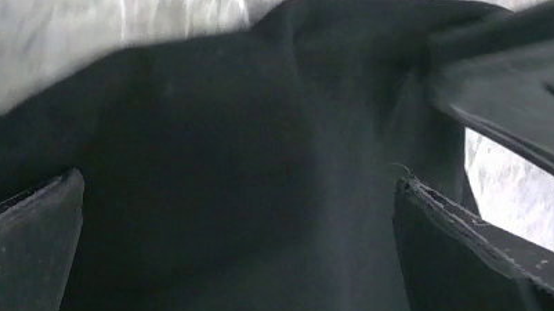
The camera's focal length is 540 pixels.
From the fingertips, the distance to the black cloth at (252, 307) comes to 6.4 cm.
